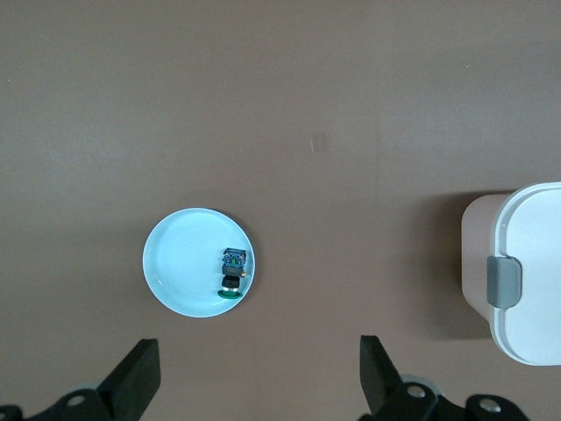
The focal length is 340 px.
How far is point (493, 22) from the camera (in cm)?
52.5
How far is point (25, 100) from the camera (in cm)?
54.6
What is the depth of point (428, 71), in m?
0.535
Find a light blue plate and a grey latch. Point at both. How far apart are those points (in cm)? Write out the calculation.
Light blue plate: at (186, 246), depth: about 57.1 cm
Grey latch: at (503, 269), depth: about 41.4 cm
Gap in the image plane: about 43.4 cm
Depth gap = 57.1 - 41.4 = 15.7 cm
Straight-line distance = sqrt(gap in the image plane^2 + depth gap^2) = sqrt(43.4^2 + 15.7^2) = 46.2 cm
